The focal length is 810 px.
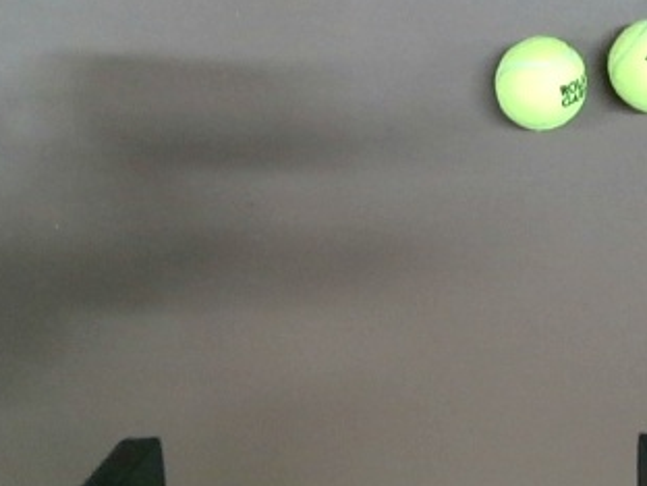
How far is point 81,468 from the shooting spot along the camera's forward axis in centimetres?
77.4

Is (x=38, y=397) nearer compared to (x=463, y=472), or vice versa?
(x=463, y=472)

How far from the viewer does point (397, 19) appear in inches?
23.88

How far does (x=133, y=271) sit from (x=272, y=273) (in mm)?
117

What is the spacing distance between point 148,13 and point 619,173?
0.39 meters

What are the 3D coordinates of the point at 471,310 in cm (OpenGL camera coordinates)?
(12.3, -5.5, -66.3)

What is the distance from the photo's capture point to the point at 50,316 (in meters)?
0.74

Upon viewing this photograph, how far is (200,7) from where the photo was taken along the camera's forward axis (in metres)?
0.63

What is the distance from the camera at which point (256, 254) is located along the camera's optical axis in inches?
26.94

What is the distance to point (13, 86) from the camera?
68.0 cm

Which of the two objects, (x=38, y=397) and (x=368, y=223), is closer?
(x=368, y=223)

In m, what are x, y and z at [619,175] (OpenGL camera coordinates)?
(0.233, 0.052, -0.608)

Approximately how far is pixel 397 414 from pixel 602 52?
347mm

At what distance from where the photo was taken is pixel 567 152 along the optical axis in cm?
61.1

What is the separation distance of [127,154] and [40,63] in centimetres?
9.9

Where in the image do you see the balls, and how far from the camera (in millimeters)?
(540, 82), 542 millimeters

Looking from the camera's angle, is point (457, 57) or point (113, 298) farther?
point (113, 298)

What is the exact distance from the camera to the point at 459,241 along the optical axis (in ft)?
2.13
